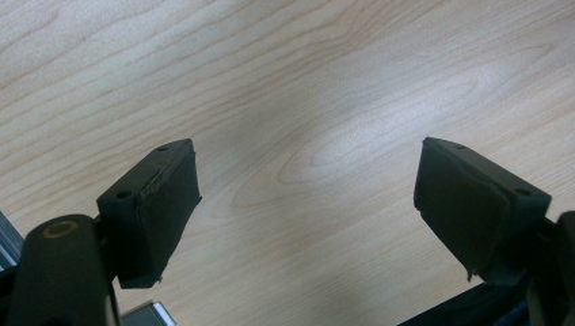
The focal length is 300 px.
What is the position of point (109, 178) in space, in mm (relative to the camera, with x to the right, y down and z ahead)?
(-100, 9, 165)

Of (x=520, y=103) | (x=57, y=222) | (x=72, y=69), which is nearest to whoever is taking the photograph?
(x=57, y=222)

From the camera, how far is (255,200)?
17.3 centimetres

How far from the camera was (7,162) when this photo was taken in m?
0.16

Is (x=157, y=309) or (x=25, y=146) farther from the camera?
(x=157, y=309)

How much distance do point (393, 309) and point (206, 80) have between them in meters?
0.19

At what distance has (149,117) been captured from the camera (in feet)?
0.52

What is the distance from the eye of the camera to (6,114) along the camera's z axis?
154mm

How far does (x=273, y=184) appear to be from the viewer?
0.565 feet

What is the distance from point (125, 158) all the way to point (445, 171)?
157 millimetres

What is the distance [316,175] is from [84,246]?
126mm

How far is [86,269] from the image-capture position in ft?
0.19

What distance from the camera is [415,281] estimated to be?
193 millimetres

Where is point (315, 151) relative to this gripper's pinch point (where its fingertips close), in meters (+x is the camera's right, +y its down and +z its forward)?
(0.011, -0.002, 0.062)

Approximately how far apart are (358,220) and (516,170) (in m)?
0.10

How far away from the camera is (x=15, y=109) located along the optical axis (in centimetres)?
15.4

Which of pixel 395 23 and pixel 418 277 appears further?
pixel 418 277

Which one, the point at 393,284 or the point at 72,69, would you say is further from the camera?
the point at 393,284

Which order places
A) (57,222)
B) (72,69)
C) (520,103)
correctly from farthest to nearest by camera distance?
(520,103) > (72,69) > (57,222)

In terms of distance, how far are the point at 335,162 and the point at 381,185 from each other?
0.106ft

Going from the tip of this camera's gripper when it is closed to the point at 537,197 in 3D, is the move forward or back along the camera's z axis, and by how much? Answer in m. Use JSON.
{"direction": "back", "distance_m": 0.040}

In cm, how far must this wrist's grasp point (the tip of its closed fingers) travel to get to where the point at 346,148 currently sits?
7.0

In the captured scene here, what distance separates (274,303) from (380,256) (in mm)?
74

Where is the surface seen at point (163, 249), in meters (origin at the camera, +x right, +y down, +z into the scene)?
(-0.034, 0.023, 0.079)

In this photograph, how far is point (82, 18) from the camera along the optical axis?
147 millimetres

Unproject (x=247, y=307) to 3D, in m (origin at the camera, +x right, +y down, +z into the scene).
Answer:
(-0.026, 0.092, 0.188)

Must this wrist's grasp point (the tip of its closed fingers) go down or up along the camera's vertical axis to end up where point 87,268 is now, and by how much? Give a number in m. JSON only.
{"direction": "down", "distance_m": 0.025}
